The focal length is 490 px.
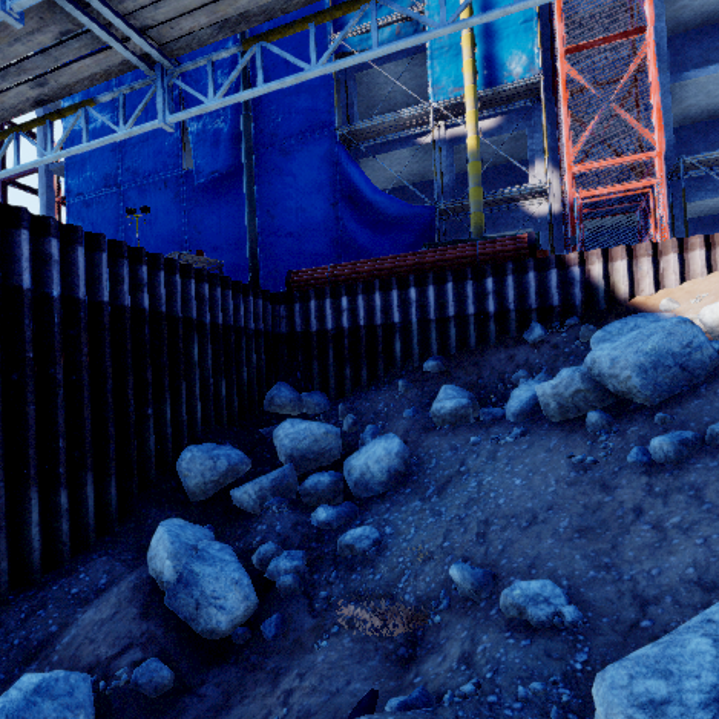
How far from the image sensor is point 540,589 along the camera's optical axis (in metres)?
4.58

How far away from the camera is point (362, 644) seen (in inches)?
218

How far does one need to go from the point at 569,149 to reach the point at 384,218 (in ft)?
22.4

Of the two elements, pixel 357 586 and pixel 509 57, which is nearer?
pixel 357 586

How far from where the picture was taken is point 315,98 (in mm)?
21579

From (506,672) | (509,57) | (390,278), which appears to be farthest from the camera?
(509,57)

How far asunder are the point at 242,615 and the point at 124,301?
603 centimetres

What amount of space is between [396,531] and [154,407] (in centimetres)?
552

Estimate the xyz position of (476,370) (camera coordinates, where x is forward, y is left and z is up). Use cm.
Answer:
(1239, -285, -29)

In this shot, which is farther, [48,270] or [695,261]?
[695,261]

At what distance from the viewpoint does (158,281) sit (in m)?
9.99

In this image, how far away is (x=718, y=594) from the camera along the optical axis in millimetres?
3970

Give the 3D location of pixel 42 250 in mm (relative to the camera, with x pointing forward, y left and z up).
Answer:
(7586, 5071, 1726)

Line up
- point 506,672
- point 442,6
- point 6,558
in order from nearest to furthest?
point 442,6, point 506,672, point 6,558

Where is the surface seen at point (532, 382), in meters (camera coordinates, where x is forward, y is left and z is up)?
(10.21, -3.49, -0.49)

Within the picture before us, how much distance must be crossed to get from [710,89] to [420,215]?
11.7m

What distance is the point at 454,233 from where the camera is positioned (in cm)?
2131

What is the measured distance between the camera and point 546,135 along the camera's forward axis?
1854 centimetres

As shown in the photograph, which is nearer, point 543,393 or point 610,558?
point 610,558

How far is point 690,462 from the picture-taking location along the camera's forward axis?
569 cm

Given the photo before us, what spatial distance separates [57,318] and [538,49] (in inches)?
748

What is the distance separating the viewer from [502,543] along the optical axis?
590 cm

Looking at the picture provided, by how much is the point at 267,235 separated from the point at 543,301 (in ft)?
44.4
